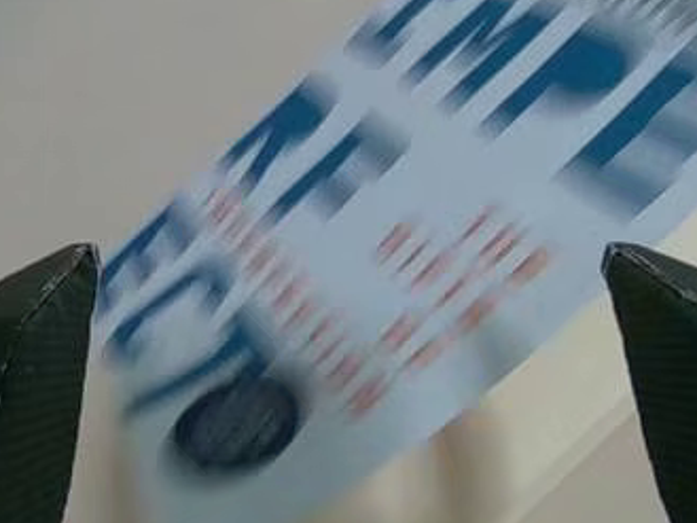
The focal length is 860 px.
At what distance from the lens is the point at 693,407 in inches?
3.70

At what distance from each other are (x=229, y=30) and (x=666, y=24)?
15.3 centimetres

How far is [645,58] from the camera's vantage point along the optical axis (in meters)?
0.222

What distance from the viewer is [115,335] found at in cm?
25.5

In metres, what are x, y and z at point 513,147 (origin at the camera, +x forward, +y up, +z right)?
(0.228, 0.031, 0.043)

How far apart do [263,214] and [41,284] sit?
0.166 m

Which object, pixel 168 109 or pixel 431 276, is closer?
pixel 431 276

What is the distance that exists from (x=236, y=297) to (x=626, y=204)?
107 mm

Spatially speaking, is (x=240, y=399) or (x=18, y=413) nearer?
(x=18, y=413)

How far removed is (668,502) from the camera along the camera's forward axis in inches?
4.01

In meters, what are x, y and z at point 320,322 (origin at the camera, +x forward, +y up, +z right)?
(0.224, -0.015, -0.007)

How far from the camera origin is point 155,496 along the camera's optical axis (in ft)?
0.686

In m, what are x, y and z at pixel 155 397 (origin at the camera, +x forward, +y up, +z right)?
(0.232, -0.036, -0.052)

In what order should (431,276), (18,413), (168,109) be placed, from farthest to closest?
(168,109), (431,276), (18,413)

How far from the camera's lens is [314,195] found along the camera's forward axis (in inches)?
10.02

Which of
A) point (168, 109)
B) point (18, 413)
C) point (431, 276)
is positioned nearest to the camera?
point (18, 413)

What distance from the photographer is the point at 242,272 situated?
24.9 cm

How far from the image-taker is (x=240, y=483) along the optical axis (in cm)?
20.1

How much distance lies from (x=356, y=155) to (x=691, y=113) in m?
0.094

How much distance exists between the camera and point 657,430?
0.104m

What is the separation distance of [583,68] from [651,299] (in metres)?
0.141

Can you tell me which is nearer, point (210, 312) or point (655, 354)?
point (655, 354)

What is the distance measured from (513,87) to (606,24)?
3.1cm
